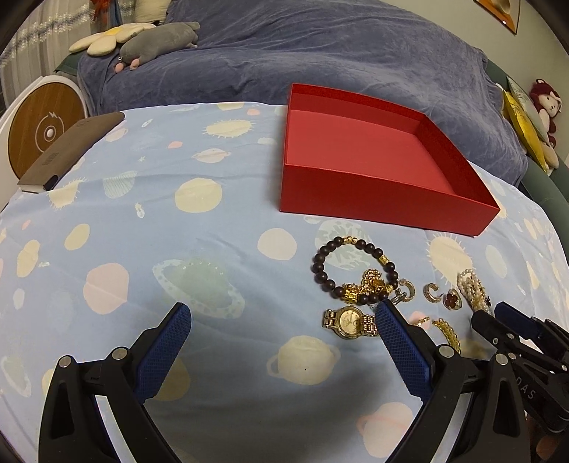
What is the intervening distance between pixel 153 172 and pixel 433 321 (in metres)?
0.300

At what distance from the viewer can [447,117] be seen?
63.0 cm

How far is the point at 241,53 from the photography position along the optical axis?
71.2cm

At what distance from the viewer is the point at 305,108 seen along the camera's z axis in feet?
1.096

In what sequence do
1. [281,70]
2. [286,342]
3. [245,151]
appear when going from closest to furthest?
[286,342] < [245,151] < [281,70]

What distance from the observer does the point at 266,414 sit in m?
0.098

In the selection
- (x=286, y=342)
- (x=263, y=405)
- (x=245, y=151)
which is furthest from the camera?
(x=245, y=151)

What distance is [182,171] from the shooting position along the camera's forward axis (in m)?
0.216

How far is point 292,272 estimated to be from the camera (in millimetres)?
160

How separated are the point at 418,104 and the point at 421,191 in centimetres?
74.2

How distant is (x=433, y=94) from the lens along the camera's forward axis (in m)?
0.700

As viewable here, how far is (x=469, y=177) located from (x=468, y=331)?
193 millimetres

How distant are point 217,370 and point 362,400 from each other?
0.090 m

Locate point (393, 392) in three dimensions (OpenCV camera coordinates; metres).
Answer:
(0.071, 0.103, 0.108)

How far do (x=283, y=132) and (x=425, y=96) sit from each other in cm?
79.1

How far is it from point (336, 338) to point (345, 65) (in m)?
0.911

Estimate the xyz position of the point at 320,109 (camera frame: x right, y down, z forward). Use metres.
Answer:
(0.059, -0.200, 0.334)

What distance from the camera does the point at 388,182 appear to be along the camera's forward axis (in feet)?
0.528

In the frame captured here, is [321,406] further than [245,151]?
No

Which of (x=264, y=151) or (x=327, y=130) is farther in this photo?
(x=327, y=130)

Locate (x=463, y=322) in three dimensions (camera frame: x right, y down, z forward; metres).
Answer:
(0.156, 0.077, 0.140)

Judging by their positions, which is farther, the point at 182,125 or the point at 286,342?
the point at 182,125

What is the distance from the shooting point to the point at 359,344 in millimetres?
130
